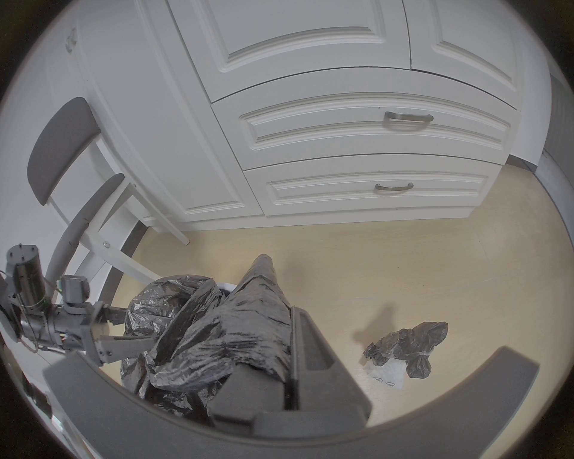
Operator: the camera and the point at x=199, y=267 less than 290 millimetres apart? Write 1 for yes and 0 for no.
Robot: 0
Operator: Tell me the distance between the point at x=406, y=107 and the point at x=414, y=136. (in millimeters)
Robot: 69 millimetres
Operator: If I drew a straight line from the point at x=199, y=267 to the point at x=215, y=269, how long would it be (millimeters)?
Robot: 85 millimetres
